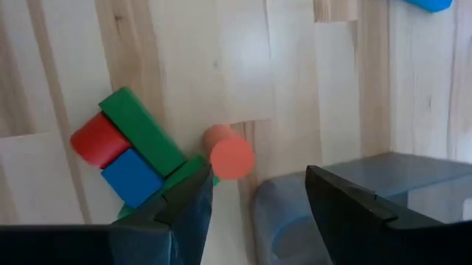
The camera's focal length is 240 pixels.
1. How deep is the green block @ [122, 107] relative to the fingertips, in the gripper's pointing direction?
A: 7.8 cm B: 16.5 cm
A: 7.8 cm
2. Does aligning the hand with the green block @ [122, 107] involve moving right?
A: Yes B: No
B: No
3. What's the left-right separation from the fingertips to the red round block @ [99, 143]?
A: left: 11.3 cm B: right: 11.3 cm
A: left: 11.3 cm
